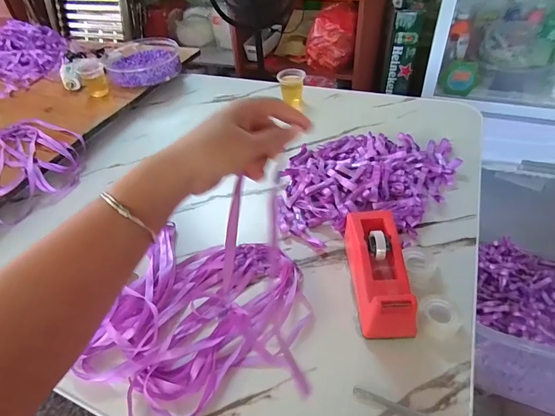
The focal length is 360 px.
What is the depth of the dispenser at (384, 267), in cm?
44.0
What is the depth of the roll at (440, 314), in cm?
41.5
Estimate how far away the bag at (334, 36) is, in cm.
154.4
